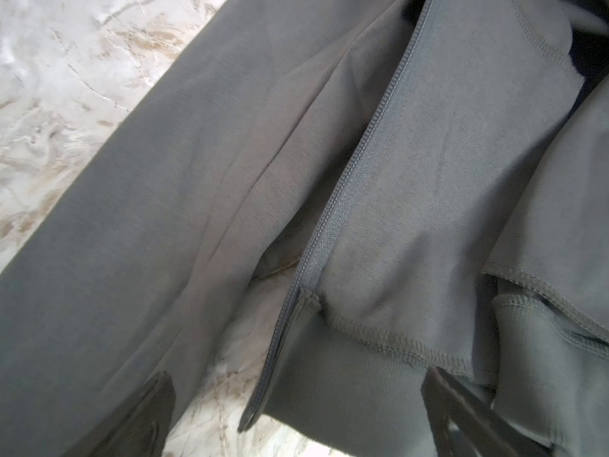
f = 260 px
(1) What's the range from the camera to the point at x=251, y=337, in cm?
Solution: ~15.2 cm.
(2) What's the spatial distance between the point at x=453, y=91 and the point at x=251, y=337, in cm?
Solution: ~17.7 cm.
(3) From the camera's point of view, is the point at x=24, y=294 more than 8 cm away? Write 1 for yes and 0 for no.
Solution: 1
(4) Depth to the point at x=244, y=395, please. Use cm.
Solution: ~14.4 cm.
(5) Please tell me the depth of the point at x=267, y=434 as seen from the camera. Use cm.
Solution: ~14.0 cm.
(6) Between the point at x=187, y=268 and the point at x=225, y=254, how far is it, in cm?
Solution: ~2.5 cm.
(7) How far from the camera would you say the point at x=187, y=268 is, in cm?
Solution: ~15.5 cm.
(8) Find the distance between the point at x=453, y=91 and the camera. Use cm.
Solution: ~14.9 cm.
